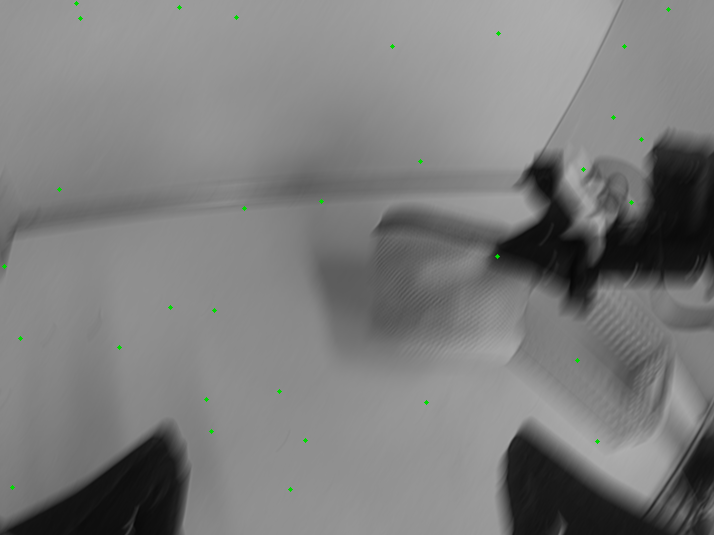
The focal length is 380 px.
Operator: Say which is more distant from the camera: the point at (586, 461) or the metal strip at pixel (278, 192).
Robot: Probably the metal strip at pixel (278, 192).
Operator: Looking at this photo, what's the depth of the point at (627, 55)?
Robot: It's roughly 60.5 centimetres from the lens.
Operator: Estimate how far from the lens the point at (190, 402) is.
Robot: Its depth is about 35.9 centimetres.
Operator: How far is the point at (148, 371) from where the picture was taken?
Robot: That's 36.7 centimetres.
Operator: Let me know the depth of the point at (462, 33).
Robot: Close to 55.3 centimetres.
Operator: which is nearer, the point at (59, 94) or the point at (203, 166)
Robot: The point at (59, 94), it seems.
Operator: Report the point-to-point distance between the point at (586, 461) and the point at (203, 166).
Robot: Roughly 72.4 centimetres in a straight line.
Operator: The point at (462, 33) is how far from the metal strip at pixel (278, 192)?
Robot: Straight line: 42.4 centimetres.
